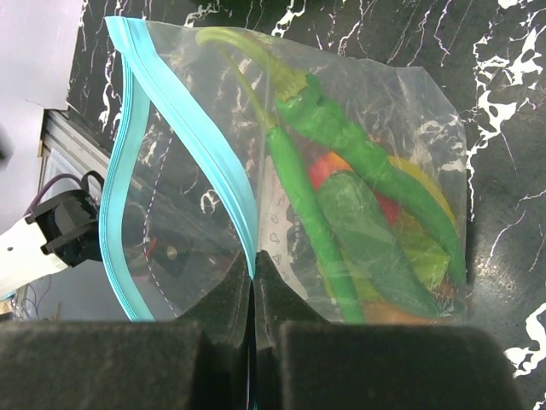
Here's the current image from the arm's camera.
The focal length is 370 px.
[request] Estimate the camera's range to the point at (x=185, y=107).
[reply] 5.0 inches.
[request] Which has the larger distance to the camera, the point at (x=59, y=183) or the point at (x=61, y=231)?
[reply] The point at (x=59, y=183).
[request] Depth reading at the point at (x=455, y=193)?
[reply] 12.5 inches.
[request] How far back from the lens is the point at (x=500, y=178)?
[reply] 11.8 inches.
